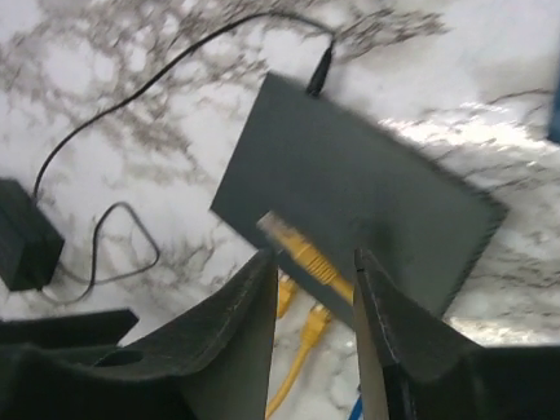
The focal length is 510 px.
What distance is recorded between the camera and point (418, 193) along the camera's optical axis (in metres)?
0.248

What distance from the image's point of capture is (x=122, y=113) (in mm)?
430

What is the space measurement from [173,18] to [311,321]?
0.247 metres

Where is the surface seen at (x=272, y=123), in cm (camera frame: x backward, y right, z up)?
(-30.3, -0.4, 5.2)

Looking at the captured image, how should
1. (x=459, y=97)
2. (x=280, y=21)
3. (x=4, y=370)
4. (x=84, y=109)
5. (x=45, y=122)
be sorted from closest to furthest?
(x=4, y=370) < (x=459, y=97) < (x=280, y=21) < (x=84, y=109) < (x=45, y=122)

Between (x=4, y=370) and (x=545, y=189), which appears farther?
(x=545, y=189)

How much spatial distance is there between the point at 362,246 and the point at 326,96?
0.320 ft

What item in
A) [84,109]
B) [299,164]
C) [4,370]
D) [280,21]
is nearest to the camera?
[4,370]

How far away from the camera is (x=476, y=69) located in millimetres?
250

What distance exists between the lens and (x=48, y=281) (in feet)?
1.662

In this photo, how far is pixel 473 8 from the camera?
0.819ft

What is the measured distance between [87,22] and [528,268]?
1.339 ft

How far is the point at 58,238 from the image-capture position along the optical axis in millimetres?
489

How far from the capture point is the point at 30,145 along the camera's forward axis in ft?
1.710

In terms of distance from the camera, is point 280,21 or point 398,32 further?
point 280,21

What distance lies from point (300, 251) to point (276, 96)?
0.108 meters

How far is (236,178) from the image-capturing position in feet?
1.058

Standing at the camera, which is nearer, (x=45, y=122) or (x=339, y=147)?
(x=339, y=147)

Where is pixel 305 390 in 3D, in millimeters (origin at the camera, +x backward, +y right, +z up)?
(-330, 17, -117)

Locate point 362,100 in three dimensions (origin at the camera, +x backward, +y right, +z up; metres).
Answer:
(-0.292, 0.049, 0.064)

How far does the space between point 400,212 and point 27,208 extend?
0.391m

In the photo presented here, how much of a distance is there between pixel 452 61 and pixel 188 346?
0.228 meters

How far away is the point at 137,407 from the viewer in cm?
4.8
